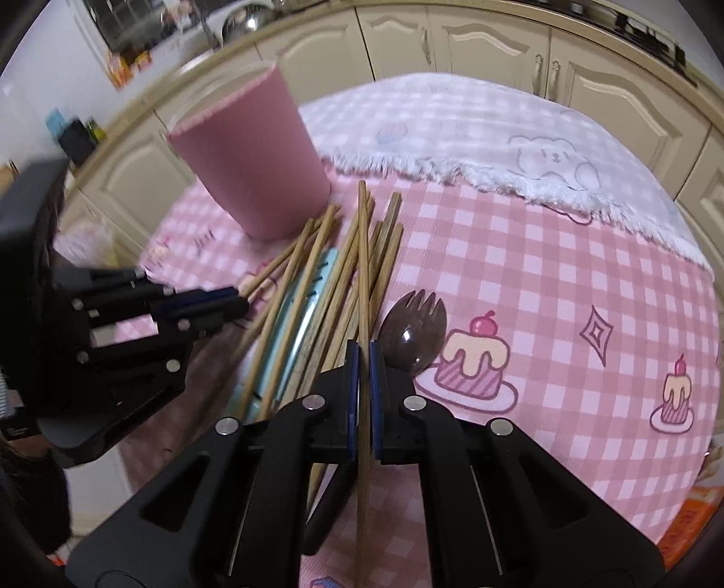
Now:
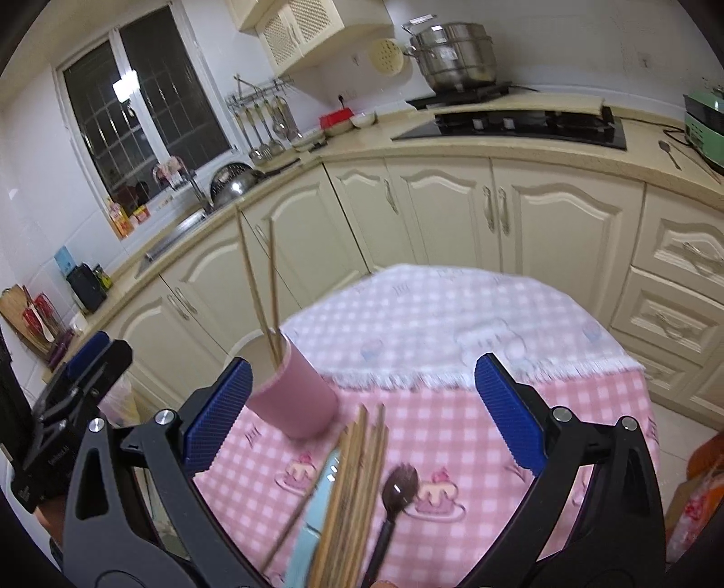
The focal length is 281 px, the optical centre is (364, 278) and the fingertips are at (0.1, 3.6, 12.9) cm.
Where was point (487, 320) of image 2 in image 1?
[551, 137]
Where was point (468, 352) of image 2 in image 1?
[528, 159]
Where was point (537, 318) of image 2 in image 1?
[610, 159]
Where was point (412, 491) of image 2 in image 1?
[434, 345]
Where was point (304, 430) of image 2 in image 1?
[272, 223]
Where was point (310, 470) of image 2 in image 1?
[269, 288]
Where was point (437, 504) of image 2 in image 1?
[474, 374]
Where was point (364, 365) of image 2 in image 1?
[378, 148]
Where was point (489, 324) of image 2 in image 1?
[553, 141]
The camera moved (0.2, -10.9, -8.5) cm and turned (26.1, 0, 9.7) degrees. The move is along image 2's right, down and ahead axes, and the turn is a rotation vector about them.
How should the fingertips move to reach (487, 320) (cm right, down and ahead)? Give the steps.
Same point in image 1: (551, 137)
Lens distortion: too large to triangulate
Depth ≈ 31.3 cm
Right of the camera ≈ 14.9 cm
Down from the camera ≈ 5.1 cm
Offset = (right, down, depth) - fingertips = (14.9, 5.1, 31.3) - (0.1, 3.6, 12.9) = (14.8, 1.5, 18.4) cm
Between the fingers? no
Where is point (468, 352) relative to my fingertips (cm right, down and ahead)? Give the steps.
Same point in image 1: (528, 159)
Lens distortion: too large to triangulate
Depth ≈ 29.1 cm
Right of the camera ≈ 11.6 cm
Down from the camera ≈ 8.3 cm
Offset = (right, down, depth) - fingertips = (11.6, 8.3, 29.1) - (0.1, 3.6, 12.9) = (11.5, 4.7, 16.2) cm
Between the fingers? no
